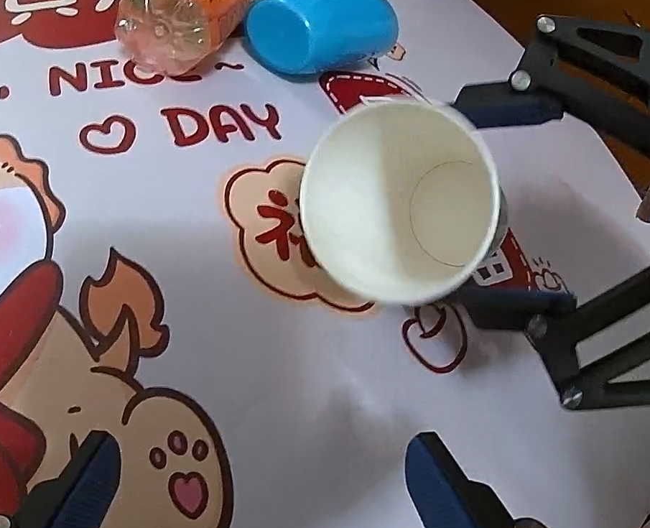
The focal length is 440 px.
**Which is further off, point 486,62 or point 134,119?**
The farther one is point 486,62.

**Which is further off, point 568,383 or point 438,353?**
The farther one is point 438,353.

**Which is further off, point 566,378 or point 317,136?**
The farther one is point 317,136.

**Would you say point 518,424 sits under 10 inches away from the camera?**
yes

